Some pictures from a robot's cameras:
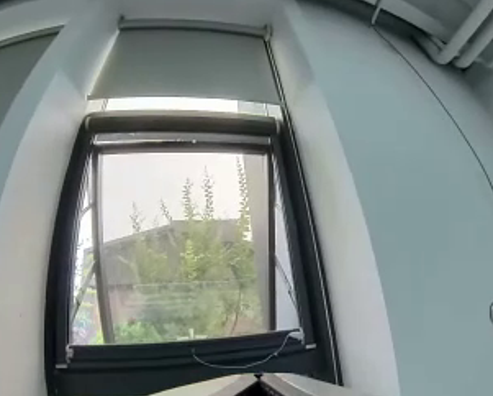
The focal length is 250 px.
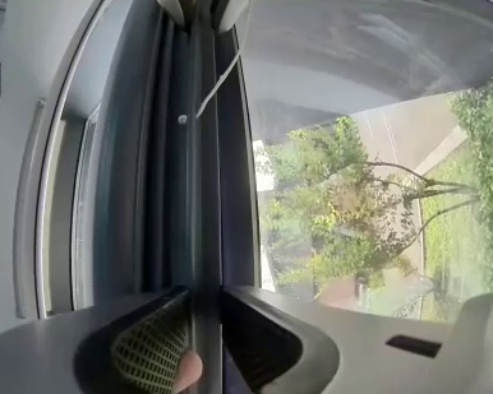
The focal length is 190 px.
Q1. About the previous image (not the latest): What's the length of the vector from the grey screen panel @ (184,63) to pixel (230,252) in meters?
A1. 0.821 m

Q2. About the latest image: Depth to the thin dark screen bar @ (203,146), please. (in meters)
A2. 0.111 m

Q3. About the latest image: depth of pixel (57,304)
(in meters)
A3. 0.408 m

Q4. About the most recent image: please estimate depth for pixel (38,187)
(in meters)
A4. 0.122 m

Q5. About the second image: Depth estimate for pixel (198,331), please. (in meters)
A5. 0.095 m

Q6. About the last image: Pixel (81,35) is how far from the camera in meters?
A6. 0.146 m

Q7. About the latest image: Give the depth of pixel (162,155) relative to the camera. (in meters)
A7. 0.109 m

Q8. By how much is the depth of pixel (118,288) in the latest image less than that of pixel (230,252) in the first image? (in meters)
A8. 0.891 m

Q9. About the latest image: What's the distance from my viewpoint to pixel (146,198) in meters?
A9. 0.104 m

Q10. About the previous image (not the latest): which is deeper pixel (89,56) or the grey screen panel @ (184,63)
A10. The grey screen panel @ (184,63)

